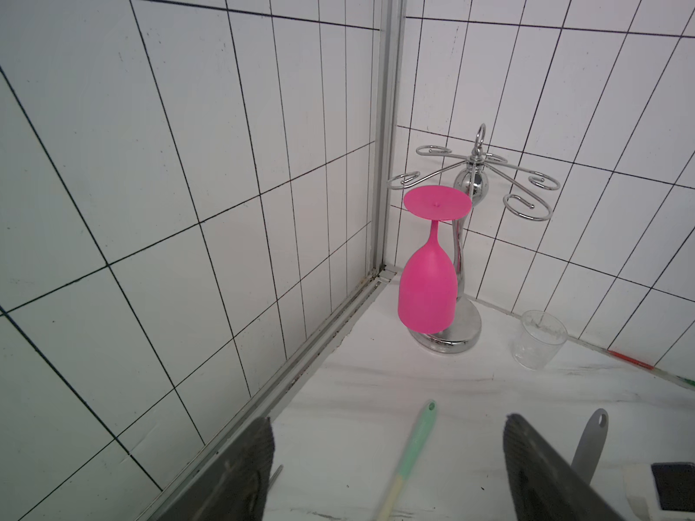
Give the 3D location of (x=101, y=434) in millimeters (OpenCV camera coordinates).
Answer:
(-248, 167, 332)

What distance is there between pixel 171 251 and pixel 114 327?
0.268 feet

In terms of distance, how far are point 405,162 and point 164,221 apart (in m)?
0.456

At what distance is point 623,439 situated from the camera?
369 mm

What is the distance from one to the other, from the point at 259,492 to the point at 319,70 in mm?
452

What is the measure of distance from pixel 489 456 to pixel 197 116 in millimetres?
502

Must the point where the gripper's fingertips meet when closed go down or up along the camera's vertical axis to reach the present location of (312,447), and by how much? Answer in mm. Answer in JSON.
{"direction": "down", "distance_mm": 176}

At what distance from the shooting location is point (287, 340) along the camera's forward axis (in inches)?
21.74

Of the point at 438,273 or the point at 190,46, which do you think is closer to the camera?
the point at 190,46

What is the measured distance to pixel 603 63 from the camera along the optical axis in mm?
367

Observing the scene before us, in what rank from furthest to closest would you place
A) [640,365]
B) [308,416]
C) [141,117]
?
[640,365] > [308,416] > [141,117]

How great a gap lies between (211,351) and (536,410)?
1.557 feet

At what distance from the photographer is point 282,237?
463mm

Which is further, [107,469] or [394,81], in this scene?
[394,81]

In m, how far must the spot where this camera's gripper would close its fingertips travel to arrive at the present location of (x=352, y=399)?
0.366

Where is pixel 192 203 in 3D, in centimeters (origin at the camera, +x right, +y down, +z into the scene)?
(-16.0, -5.6, 33.2)

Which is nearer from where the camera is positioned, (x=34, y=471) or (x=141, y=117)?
(x=141, y=117)

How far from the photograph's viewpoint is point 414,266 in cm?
35.8

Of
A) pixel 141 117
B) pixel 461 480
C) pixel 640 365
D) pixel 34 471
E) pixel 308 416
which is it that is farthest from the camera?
pixel 640 365

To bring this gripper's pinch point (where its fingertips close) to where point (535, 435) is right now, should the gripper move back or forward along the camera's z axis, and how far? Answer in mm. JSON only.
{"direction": "back", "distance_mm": 20}

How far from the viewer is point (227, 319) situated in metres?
0.426

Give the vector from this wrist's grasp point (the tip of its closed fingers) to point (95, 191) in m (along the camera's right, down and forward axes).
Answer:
(-0.210, -0.102, 0.166)

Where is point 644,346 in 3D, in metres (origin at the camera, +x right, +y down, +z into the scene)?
(0.556, 0.151, 0.481)

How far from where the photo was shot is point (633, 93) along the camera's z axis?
0.360m

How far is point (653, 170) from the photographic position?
380 millimetres

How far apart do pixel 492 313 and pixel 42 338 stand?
60.9cm

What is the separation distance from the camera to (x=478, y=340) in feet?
1.667
